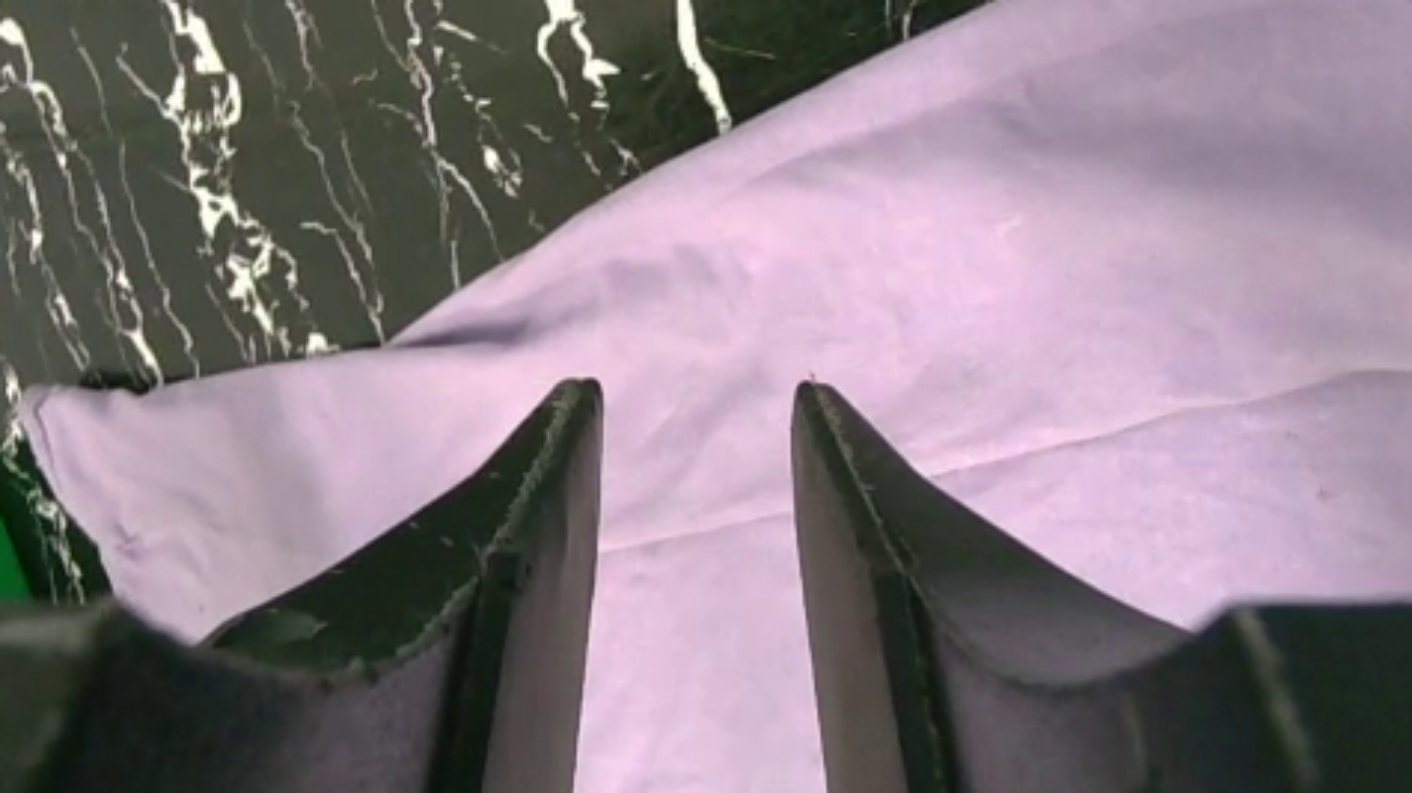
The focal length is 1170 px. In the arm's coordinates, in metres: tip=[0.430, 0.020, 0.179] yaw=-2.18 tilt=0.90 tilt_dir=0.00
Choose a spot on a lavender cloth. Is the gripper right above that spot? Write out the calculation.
Lavender cloth: at (1214, 256)
Spot straight below the gripper: (1095, 236)
Error right in the image ~ 0.027 m
Error up in the image ~ -0.002 m
Image right, in the arm's axes = (cos(yaw), sin(yaw)) = (cos(-2.18), sin(-2.18)) = (-0.572, -0.820)
Image up, in the arm's axes = (-sin(yaw), cos(yaw)) = (0.820, -0.572)
Move = error right * image right + error up * image up = 0.027 * (-0.572, -0.820) + (-0.002) * (0.820, -0.572) = (-0.017, -0.021) m
Goal = tip + move = (0.430, 0.020) + (-0.017, -0.021) = (0.413, -0.001) m
Distance to move = sqrt((-0.017)**2 + (-0.021)**2) = 0.027 m
Lined up (within 0.02 m)? 0.027 >= 0.02, so no
